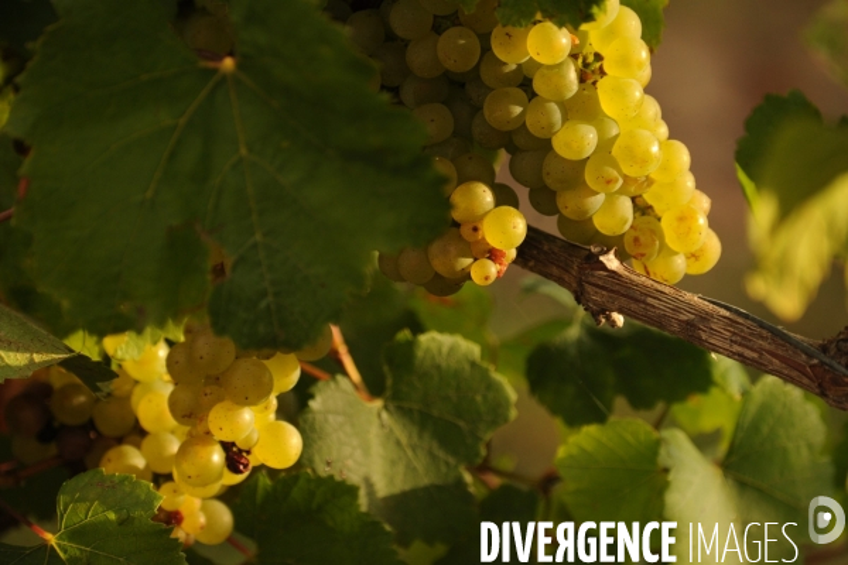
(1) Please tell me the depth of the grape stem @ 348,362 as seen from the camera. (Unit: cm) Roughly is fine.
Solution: 42
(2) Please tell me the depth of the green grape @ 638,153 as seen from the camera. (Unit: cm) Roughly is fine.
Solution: 34
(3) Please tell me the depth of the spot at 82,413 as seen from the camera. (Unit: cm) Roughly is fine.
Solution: 38
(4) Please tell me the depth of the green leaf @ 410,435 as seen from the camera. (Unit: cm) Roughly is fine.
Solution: 41
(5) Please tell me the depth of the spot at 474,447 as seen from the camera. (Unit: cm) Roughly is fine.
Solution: 41
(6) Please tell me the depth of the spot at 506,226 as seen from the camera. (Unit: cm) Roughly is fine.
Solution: 33
